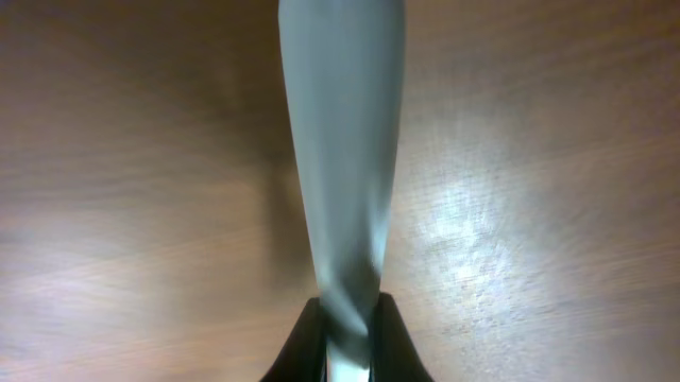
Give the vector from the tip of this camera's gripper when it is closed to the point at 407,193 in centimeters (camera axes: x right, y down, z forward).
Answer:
(2.9, -3.3, 4.7)

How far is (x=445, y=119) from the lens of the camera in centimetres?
12.8

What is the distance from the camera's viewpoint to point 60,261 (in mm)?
159

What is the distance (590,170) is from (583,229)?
0.029 m

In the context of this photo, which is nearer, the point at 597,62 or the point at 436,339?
the point at 597,62

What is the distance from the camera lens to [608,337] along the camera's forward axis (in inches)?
7.14

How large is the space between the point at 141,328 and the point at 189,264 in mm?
55

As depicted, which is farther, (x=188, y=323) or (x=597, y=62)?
(x=188, y=323)

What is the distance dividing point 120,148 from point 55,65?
0.111ft

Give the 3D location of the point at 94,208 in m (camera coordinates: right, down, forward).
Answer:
(-0.104, 0.008, 0.146)

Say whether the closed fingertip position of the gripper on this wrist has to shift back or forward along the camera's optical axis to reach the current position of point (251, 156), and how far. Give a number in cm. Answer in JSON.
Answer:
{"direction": "forward", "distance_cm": 4.0}

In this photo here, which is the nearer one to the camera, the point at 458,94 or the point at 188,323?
the point at 458,94

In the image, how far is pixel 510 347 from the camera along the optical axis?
0.608 feet

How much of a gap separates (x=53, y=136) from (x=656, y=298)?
279 millimetres

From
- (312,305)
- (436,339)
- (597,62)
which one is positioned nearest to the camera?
(312,305)

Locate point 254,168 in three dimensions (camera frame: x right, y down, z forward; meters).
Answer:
(-0.033, -0.009, 0.137)

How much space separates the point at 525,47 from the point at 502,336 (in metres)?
0.144

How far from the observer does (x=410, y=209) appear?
14.6 centimetres

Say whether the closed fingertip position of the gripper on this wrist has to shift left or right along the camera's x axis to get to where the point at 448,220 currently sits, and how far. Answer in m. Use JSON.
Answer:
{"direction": "right", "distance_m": 0.048}

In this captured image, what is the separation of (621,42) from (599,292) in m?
0.117

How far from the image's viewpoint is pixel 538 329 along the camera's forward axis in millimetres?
179

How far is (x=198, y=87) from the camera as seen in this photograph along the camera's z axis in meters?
0.123

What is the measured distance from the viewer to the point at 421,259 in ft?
0.517

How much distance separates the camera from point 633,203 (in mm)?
144

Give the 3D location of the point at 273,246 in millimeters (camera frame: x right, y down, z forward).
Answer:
(-28, 26, 155)

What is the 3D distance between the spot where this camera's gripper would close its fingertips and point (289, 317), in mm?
89

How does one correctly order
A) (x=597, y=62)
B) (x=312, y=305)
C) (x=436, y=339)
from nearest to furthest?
(x=312, y=305) → (x=597, y=62) → (x=436, y=339)
